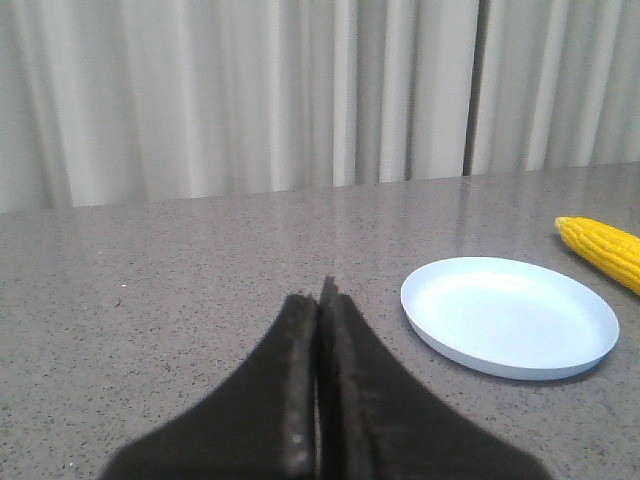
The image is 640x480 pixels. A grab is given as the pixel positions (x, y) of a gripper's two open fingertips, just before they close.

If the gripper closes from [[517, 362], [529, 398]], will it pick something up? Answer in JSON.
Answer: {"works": true}

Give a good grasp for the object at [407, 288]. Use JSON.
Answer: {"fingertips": [[385, 331], [439, 319]]}

